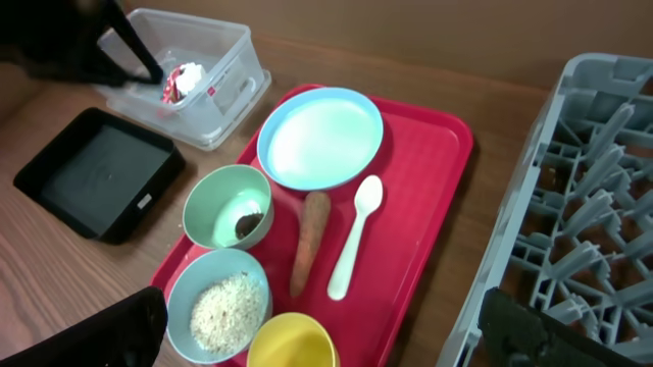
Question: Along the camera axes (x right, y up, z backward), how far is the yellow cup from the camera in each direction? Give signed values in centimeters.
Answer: (-3.0, -15.3, -30.9)

